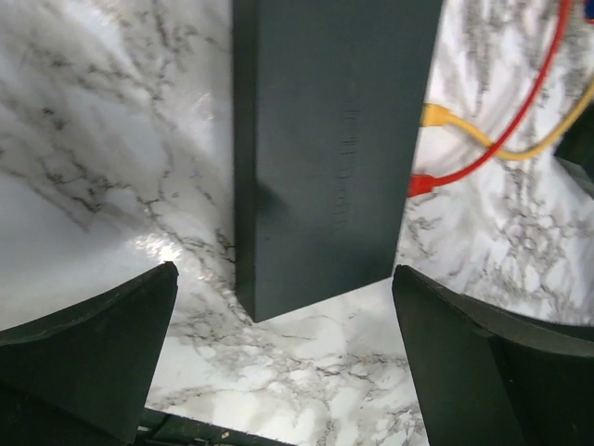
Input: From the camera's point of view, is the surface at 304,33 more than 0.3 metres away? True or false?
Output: false
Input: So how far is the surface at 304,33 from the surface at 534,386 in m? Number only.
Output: 0.136
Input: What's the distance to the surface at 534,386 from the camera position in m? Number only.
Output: 0.061
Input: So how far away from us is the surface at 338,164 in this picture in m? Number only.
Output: 0.176
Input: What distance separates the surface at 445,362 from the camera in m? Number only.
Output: 0.098
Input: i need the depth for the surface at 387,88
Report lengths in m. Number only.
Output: 0.174
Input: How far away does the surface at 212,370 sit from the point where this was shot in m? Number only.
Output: 0.219
